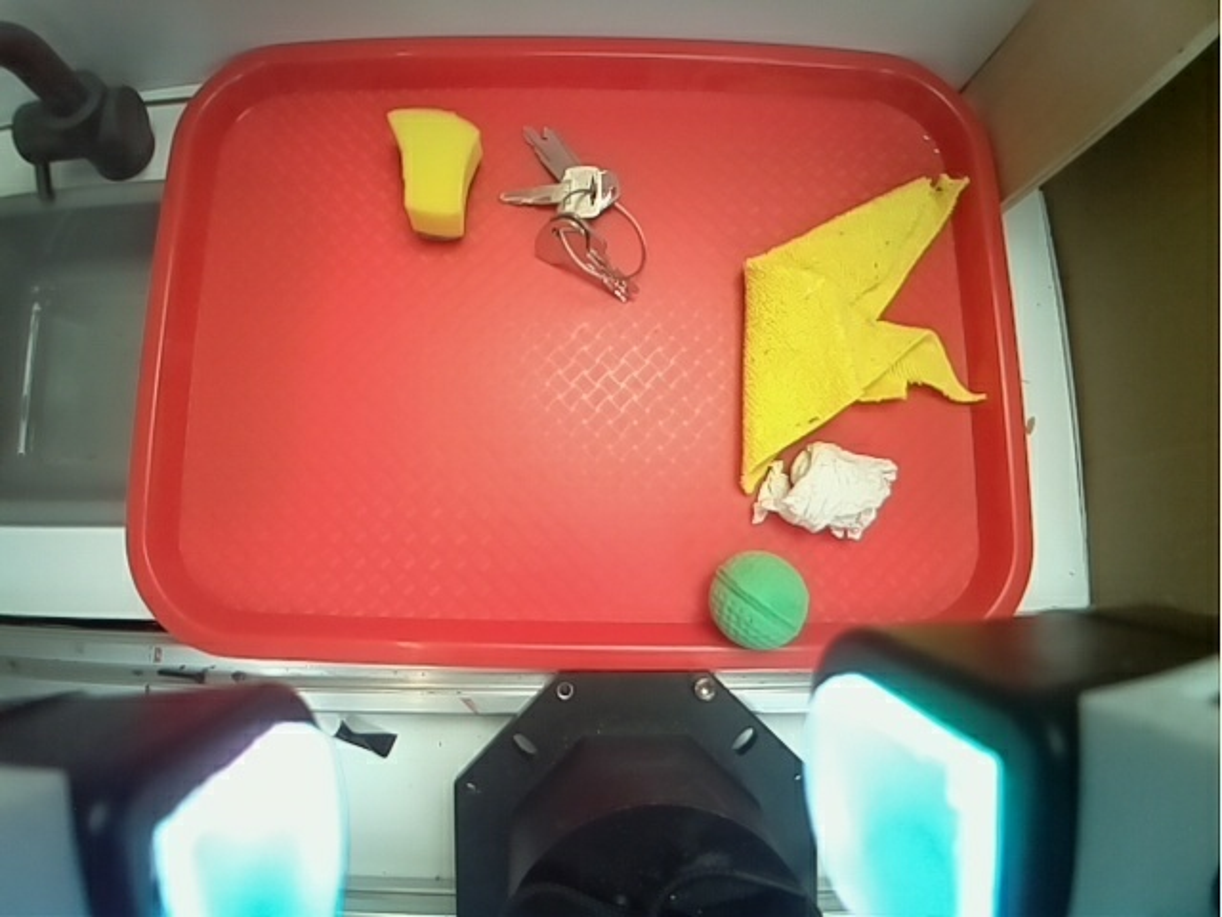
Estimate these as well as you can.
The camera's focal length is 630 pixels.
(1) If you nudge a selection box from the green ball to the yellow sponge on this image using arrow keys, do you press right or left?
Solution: Left.
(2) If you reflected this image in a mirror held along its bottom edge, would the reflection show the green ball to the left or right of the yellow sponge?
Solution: Right.
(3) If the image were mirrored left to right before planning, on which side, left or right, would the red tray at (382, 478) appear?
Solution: Right.
